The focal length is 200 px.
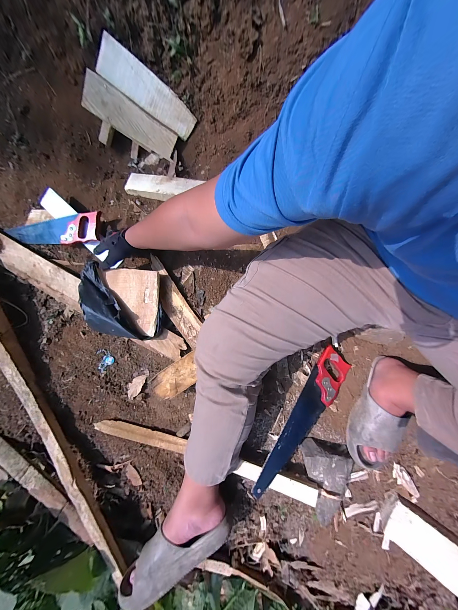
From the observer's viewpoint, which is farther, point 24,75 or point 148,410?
point 24,75

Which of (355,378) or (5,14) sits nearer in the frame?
(355,378)

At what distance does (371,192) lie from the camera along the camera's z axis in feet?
0.484

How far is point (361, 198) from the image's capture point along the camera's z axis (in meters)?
0.154

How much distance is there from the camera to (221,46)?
0.522 m

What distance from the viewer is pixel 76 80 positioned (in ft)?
2.261

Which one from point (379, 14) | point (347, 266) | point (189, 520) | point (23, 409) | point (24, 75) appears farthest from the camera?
point (24, 75)

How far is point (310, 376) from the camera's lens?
1.786 feet

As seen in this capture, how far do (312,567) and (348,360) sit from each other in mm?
644

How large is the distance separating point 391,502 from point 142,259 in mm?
719

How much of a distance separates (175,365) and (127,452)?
0.943 ft

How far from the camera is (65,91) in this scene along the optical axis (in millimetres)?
709

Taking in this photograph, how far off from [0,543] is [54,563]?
238mm

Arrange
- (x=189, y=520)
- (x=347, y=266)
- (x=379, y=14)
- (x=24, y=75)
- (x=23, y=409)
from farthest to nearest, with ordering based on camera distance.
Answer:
(x=24, y=75), (x=23, y=409), (x=189, y=520), (x=347, y=266), (x=379, y=14)

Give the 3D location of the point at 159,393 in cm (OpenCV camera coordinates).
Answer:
(-18.7, 23.9, 54.2)

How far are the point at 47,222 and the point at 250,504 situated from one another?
3.523 feet

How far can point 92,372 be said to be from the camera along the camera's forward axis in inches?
23.73

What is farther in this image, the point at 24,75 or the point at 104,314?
the point at 24,75

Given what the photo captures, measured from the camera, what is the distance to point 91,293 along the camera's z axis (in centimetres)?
56.1

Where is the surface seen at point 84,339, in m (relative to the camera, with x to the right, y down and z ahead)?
(-0.451, 0.107, 0.629)

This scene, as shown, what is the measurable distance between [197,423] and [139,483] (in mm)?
328

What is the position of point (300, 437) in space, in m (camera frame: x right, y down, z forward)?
(0.190, 0.354, 0.538)

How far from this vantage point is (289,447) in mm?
524
